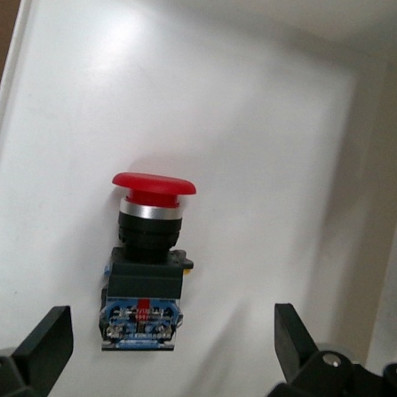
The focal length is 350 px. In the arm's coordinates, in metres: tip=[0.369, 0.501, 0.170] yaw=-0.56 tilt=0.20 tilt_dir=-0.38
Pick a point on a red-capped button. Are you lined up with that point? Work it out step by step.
Red-capped button: pixel (142, 264)
Going straight down, the gripper lands at: (173, 310)
Error right in the picture ≈ -0.014 m
Error up in the picture ≈ 0.026 m
Picture right, in the arm's axes = (cos(yaw), sin(yaw)) = (cos(-0.56), sin(-0.56)) = (0.847, -0.531)
Picture up, in the arm's axes = (-sin(yaw), cos(yaw)) = (0.531, 0.847)
Move = error right × picture right + error up × picture up = -0.014 × (0.847, -0.531) + 0.026 × (0.531, 0.847) = (0.002, 0.029) m
New position = tip + move = (0.369, 0.501) + (0.002, 0.029) = (0.371, 0.530) m
Distance to move = √(0.002² + 0.029²) = 0.029 m
Lined up (within 0.02 m)? 0.029 ≥ 0.02, so no
